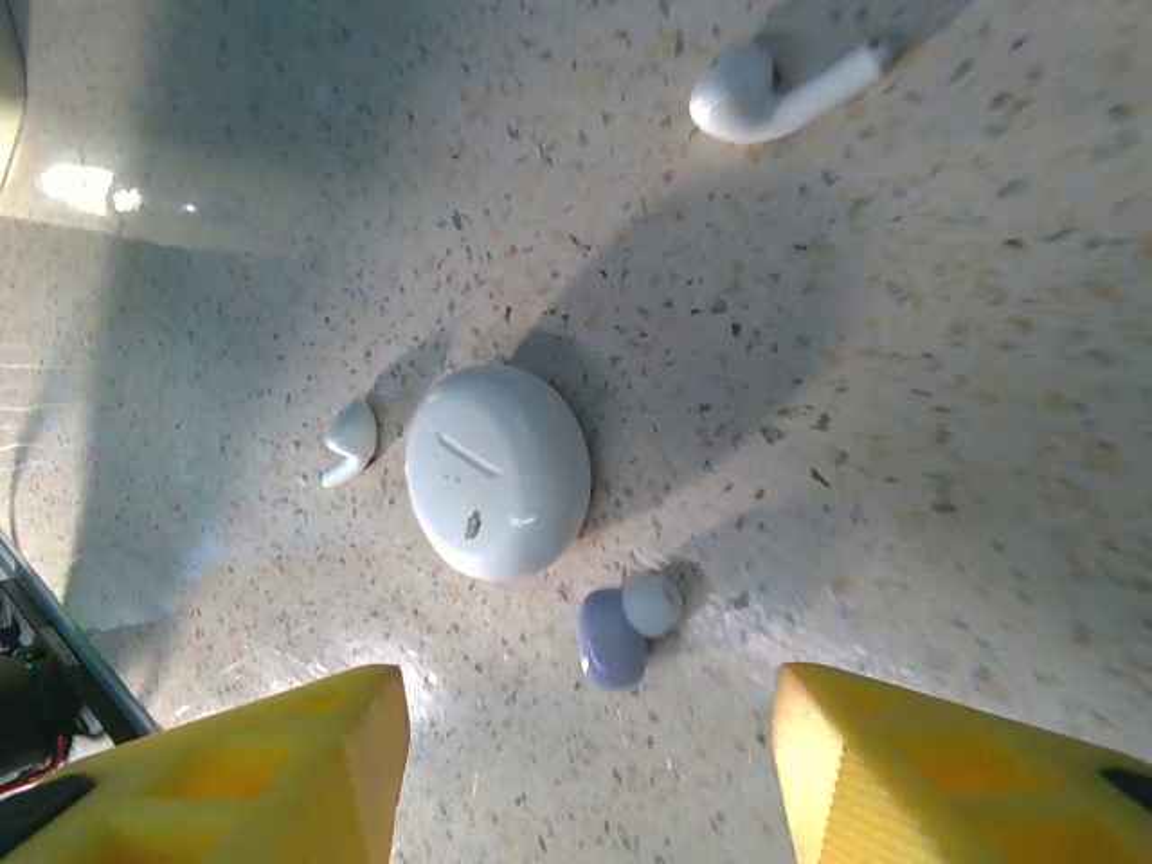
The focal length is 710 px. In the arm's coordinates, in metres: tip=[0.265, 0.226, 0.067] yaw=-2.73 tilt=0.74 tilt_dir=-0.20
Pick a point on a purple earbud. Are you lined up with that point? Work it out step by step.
Purple earbud: pixel (607, 648)
Where the gripper would land if it went straight down: (760, 601)
Offset right in the image ≈ -0.027 m
Offset up in the image ≈ -0.011 m
Image right, in the arm's axes = (cos(yaw), sin(yaw)) = (cos(-2.73), sin(-2.73)) = (-0.916, -0.400)
Image up, in the arm's axes = (-sin(yaw), cos(yaw)) = (0.400, -0.916)
Move = offset right · image right + offset up · image up = -0.027 · (-0.916, -0.400) + (-0.011) · (0.400, -0.916) = (0.020, 0.021) m
Target = tip + move = (0.265, 0.226) + (0.020, 0.021) = (0.285, 0.247) m
Distance to move = √(0.020² + 0.021²) = 0.029 m
Lined up (within 0.02 m)? 0.029 ≥ 0.02, so no
